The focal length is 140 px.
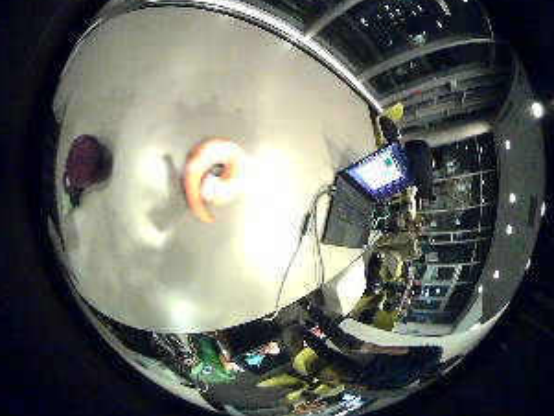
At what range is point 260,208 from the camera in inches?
12.56

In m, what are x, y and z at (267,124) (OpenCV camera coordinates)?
(-0.028, -0.209, 0.308)

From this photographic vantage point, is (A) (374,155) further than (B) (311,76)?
No

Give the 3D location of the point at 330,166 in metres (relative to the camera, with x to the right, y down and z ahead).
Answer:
(0.187, -0.140, 0.446)

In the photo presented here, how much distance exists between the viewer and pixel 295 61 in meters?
0.330

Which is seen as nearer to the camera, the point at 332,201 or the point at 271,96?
the point at 271,96

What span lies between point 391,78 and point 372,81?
1.531ft

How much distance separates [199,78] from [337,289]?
1.537 meters

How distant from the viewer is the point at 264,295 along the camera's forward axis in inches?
13.30

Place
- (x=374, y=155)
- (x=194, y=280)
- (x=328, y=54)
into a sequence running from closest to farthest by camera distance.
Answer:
(x=194, y=280) → (x=374, y=155) → (x=328, y=54)

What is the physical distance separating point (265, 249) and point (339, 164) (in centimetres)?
39.7

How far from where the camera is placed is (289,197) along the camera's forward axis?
36.1 cm

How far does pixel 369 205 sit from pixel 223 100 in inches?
28.10

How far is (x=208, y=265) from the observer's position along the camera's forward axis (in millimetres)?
267

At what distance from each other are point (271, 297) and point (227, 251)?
181 millimetres

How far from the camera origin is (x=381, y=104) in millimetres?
1957

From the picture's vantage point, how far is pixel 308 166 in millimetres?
391

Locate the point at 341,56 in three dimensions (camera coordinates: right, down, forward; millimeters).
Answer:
(1010, -2376, 1174)

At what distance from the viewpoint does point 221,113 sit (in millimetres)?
247

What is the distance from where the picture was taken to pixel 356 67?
1397mm

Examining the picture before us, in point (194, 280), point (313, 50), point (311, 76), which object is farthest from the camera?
point (313, 50)

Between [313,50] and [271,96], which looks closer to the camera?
[271,96]

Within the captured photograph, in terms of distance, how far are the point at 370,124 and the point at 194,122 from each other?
102.2 cm
